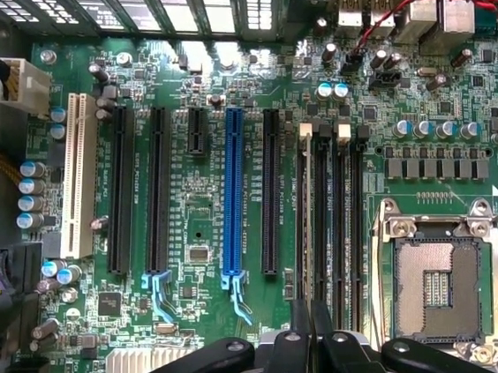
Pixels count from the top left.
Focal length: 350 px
(1) If the CPU socket is going to bump into the ram by moving sideways, it has to move which way in the picture, left or right?
Solution: left
(2) If the CPU socket tows the ram behind it, which way is the pair heading in the image, left or right?
Solution: right
(3) If the photo is cropped starting at the upper edge, would the ram be removed before the CPU socket?
Solution: yes
